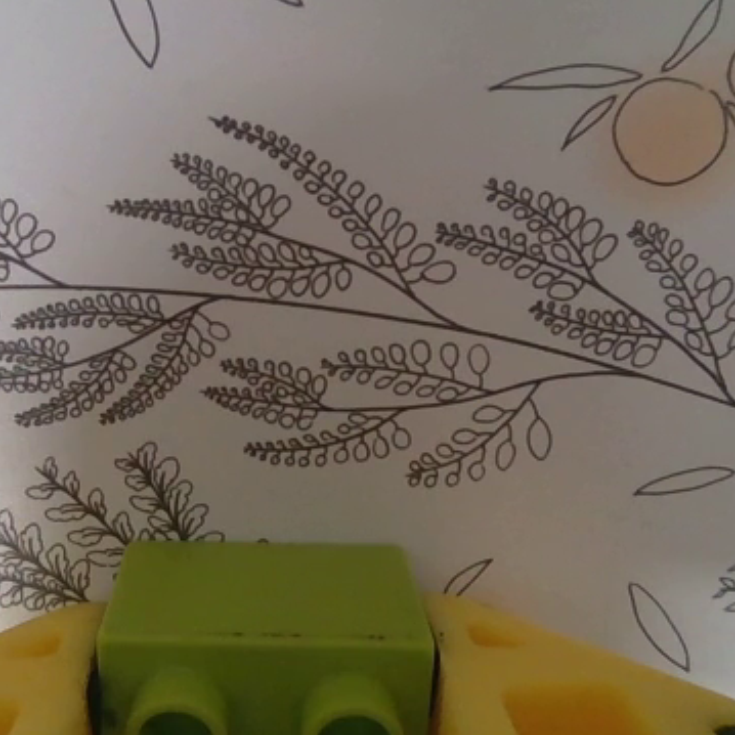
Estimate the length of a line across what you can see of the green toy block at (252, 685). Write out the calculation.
Real span ≈ 3.1 cm
Edges: (101, 685), (430, 685)
Span in pixels = 430 - 101 = 329 px
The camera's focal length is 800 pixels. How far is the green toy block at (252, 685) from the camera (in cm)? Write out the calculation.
Depth = focal length · real span / span in pixels = 800 · 3.1 / 329 = 7.5 cm
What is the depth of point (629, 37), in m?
0.079
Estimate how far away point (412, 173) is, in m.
0.082
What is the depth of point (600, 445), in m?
0.089
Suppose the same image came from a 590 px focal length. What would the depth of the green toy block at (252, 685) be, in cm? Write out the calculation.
Depth = focal length · real span / span in pixels = 590 · 3.1 / 329 = 5.6 cm
